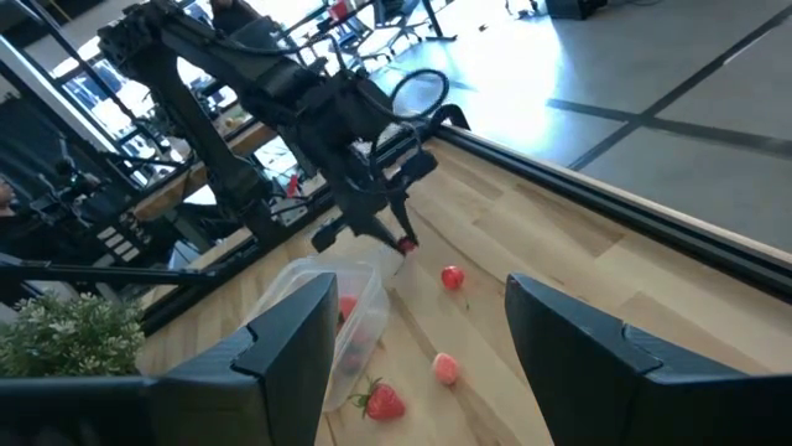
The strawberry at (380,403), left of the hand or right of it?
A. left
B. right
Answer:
A.
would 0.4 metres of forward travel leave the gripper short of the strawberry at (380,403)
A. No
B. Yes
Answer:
A.
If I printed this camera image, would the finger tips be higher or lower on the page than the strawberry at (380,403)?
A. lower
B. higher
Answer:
B.
